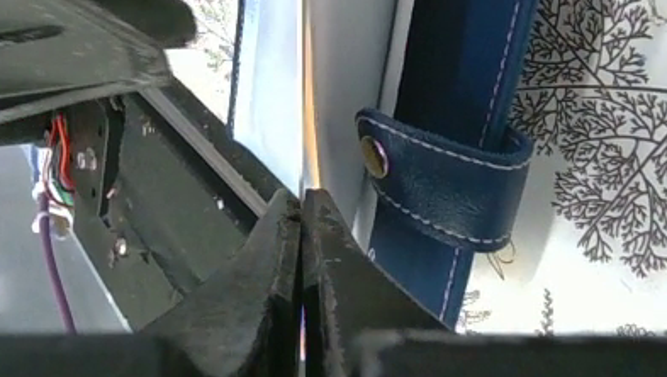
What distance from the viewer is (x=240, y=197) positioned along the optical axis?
317 mm

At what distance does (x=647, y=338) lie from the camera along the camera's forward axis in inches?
1.38

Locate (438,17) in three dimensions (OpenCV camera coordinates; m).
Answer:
(0.027, -0.043, 0.184)

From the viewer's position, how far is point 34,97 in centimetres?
22.6

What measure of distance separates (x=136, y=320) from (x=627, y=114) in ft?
1.004

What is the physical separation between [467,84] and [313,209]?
0.222 feet

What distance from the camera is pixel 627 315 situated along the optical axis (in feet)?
0.576

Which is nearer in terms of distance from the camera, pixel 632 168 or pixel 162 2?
pixel 632 168

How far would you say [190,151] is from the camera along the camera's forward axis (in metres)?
0.345

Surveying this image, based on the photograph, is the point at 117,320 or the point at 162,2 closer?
the point at 162,2

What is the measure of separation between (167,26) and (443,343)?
22.8cm

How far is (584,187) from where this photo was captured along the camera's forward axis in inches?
7.02

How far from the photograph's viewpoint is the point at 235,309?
3.40 inches

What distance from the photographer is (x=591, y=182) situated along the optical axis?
0.177 meters

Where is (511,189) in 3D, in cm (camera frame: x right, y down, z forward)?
(4.0, 0.0, 16.6)

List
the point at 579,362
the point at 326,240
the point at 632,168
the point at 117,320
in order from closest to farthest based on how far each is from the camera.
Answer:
1. the point at 579,362
2. the point at 326,240
3. the point at 632,168
4. the point at 117,320

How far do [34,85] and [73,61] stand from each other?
1.6 centimetres

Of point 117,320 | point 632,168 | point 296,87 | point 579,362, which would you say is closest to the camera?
point 579,362

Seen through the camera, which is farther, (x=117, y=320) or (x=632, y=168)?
(x=117, y=320)

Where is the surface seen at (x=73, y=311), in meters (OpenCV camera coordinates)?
(-0.174, 0.082, 0.494)

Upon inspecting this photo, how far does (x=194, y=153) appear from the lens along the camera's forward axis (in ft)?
1.126

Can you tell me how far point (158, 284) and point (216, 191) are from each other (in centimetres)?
7.5

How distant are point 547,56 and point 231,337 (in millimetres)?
131
